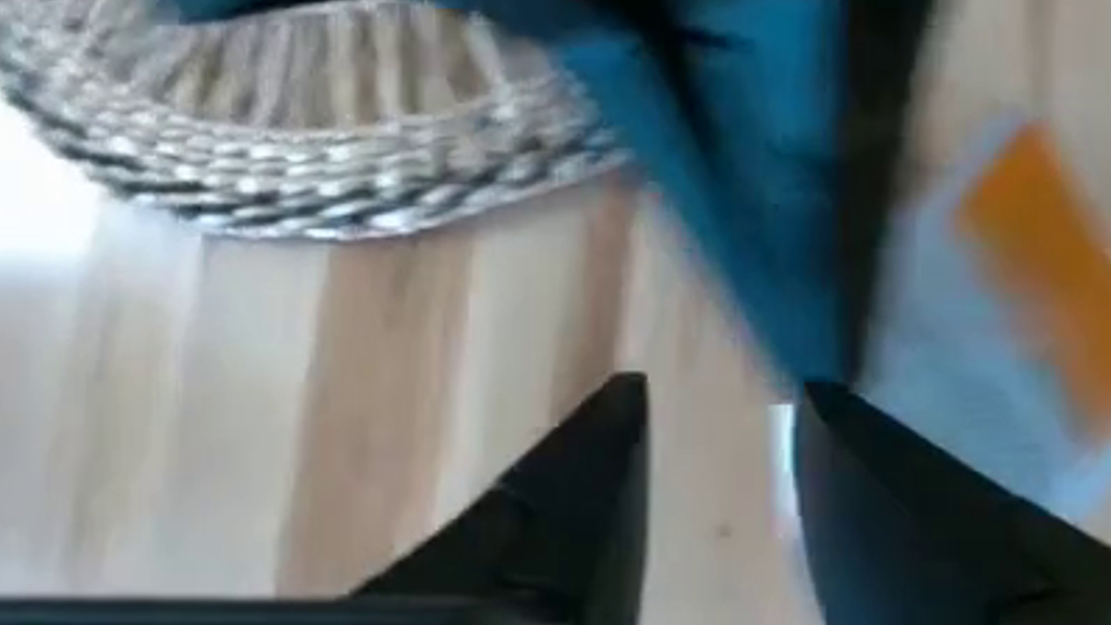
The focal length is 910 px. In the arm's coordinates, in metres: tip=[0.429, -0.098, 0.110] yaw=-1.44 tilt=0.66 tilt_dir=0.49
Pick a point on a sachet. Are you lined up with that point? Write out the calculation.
Sachet: at (1045, 316)
Spot straight below the gripper: (815, 462)
Gap right in the picture ≈ 0.049 m
Gap up in the picture ≈ 0.029 m
Picture right, in the arm's axes = (cos(yaw), sin(yaw)) = (cos(-1.44), sin(-1.44)) = (0.130, -0.991)
Picture up, in the arm's axes = (-sin(yaw), cos(yaw)) = (0.991, 0.130)
Move = gap right * picture right + gap up * picture up = 0.049 * (0.130, -0.991) + 0.029 * (0.991, 0.130) = (0.035, -0.045) m
Goal = tip + move = (0.429, -0.098) + (0.035, -0.045) = (0.464, -0.143) m
Length of the move = sqrt(0.035^2 + (-0.045)^2) = 0.057 m
Lined up (within 0.02 m)? 0.057 >= 0.02, so no
